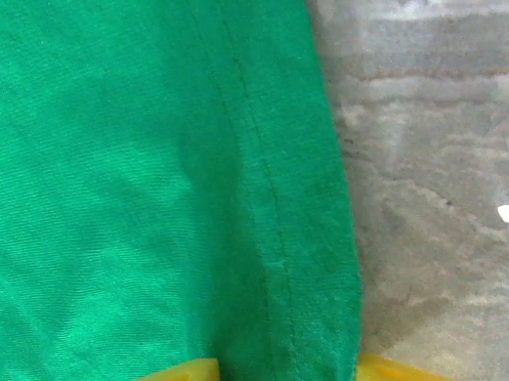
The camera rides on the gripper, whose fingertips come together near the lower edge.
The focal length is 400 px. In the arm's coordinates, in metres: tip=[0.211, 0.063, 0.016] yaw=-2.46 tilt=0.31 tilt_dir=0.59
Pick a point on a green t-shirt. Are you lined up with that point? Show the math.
Green t-shirt: at (135, 181)
Spot straight below the gripper: (283, 375)
Error right in the picture ≈ -0.034 m
Error up in the picture ≈ 0.043 m
Picture right, in the arm's axes = (cos(yaw), sin(yaw)) = (cos(-2.46), sin(-2.46)) = (-0.777, -0.630)
Picture up, in the arm's axes = (-sin(yaw), cos(yaw)) = (0.630, -0.777)
Move = error right × picture right + error up × picture up = -0.034 × (-0.777, -0.630) + 0.043 × (0.630, -0.777) = (0.054, -0.012) m
New position = tip + move = (0.211, 0.063) + (0.054, -0.012) = (0.265, 0.051) m
Length of the move = √(0.054² + (-0.012)²) = 0.055 m
Lined up (within 0.02 m)? 0.055 ≥ 0.02, so no
